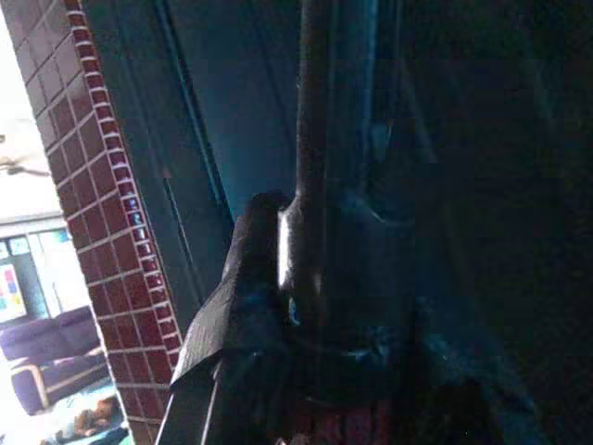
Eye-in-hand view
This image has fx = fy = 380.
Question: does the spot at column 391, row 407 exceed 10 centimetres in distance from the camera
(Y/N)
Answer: N

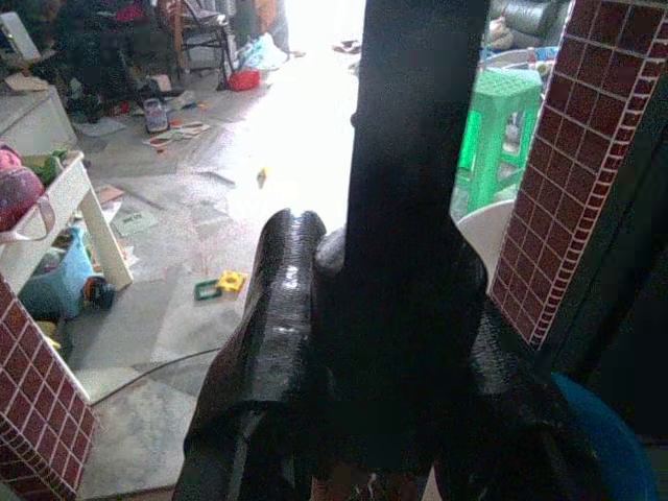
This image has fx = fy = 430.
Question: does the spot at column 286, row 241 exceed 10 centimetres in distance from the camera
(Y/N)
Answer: N

